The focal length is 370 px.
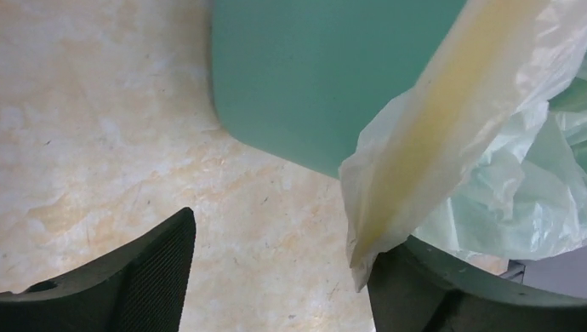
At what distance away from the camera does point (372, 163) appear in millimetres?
104

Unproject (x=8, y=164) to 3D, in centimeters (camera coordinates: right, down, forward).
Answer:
(-20.6, -0.1, 25.4)

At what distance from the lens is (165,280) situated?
107 mm

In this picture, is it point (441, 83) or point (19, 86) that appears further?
point (19, 86)

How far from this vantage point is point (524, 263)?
81.5cm

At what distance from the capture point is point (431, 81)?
0.085 meters

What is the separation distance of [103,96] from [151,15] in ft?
0.250

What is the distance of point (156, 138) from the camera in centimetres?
31.3

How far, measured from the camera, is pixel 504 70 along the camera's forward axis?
0.079 metres

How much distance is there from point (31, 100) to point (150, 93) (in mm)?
85

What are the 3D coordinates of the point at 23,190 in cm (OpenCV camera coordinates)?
(-20.1, 1.8, 26.2)

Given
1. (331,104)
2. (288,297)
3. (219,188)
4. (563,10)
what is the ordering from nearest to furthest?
(563,10) → (331,104) → (219,188) → (288,297)

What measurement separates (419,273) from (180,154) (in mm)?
278

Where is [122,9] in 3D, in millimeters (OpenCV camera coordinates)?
(-134, -122, 281)

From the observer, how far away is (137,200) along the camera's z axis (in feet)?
1.023

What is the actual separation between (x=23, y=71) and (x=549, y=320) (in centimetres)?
31.4

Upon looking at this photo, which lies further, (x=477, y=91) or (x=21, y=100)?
(x=21, y=100)

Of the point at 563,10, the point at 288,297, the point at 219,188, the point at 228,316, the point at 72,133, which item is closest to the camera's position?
the point at 563,10

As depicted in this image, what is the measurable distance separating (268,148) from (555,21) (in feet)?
0.752

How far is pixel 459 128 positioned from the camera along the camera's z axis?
0.084 m

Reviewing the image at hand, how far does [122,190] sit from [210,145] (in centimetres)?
8.7

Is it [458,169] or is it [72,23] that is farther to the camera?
[72,23]

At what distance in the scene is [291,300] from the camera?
1.434 ft
